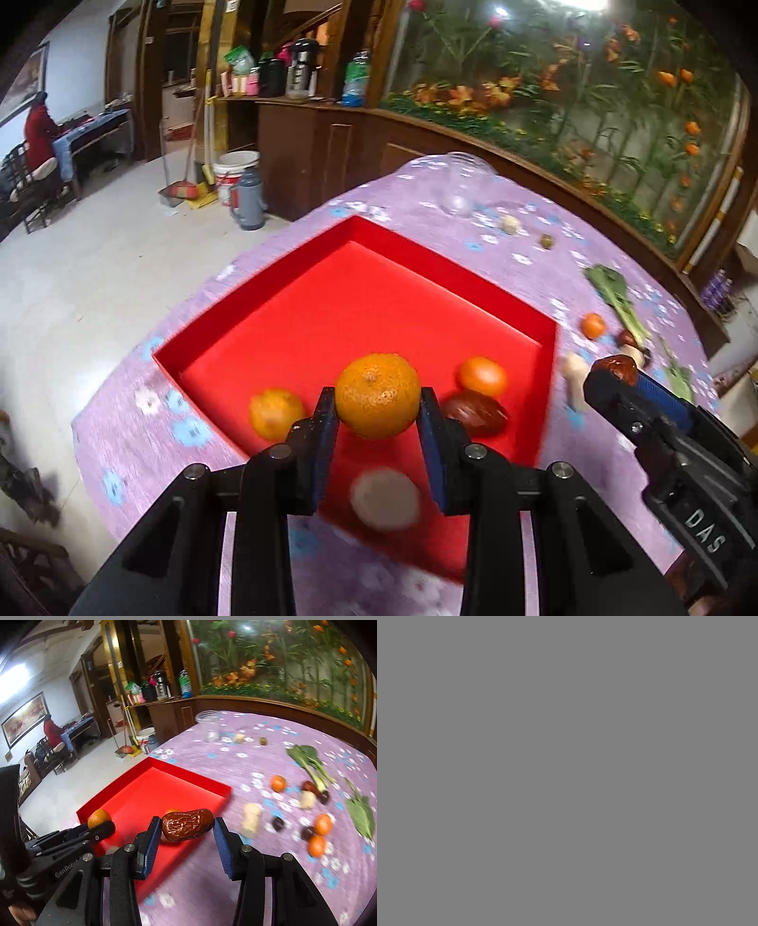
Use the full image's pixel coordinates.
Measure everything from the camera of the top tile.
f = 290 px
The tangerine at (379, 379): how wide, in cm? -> 3.2 cm or so.
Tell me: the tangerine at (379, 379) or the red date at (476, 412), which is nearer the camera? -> The tangerine, it seems.
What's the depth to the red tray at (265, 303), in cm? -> 22.7 cm from the camera.
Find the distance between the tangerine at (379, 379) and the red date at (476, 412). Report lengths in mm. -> Estimated: 96 mm.
